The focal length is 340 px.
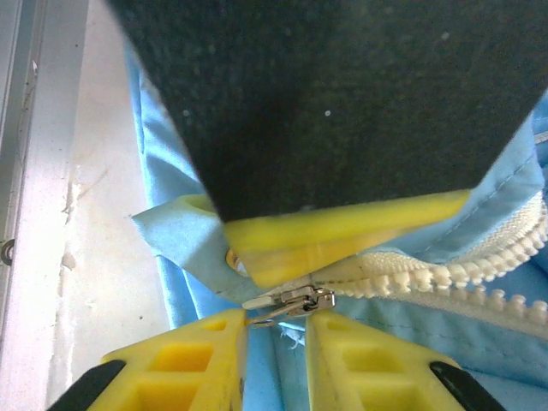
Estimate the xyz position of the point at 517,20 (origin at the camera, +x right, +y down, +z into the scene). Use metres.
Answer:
(0.025, -0.019, 0.034)

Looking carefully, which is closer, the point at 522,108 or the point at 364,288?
the point at 522,108

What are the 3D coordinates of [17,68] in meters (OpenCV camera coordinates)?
(-0.088, -0.047, 0.116)

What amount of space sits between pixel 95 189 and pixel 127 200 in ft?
0.035

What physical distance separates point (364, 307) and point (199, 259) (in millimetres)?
47

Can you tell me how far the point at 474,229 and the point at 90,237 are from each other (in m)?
0.106

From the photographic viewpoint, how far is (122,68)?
0.121 meters

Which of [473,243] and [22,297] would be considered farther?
[22,297]

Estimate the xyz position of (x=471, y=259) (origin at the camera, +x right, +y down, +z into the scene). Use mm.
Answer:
(41, 11, 69)

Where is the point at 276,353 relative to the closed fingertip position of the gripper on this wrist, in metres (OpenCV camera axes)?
(0.000, 0.008, 0.002)

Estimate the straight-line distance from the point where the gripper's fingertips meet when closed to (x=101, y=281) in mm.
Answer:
55

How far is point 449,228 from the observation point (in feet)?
0.247

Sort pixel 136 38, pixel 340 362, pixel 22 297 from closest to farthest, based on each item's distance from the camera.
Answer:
pixel 136 38 → pixel 340 362 → pixel 22 297

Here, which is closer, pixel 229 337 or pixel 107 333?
pixel 229 337

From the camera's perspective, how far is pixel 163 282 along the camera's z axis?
10.3cm

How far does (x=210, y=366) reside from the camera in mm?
63

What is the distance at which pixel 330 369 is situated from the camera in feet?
0.203

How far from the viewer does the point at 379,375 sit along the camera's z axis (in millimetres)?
61

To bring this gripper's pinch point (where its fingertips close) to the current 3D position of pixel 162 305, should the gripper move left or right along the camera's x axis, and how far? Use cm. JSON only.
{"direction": "left", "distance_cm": 3.6}

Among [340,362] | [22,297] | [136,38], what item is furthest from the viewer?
[22,297]

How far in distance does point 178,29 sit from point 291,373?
3.62 inches

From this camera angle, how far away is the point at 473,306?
0.264 feet

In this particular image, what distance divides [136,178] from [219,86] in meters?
0.092

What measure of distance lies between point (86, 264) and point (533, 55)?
0.114 metres

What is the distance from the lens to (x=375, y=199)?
44 mm

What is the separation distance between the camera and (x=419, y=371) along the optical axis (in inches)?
2.41

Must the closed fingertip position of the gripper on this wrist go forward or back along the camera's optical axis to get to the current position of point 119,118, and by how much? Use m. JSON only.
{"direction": "forward", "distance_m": 0.022}
